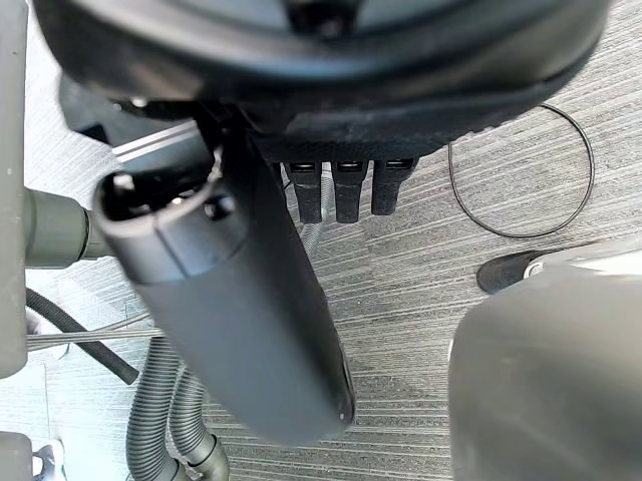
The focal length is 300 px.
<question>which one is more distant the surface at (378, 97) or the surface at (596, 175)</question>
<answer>surface at (596, 175)</answer>
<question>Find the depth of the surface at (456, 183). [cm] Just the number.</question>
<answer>56.3</answer>
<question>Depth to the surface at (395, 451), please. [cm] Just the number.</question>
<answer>59.7</answer>
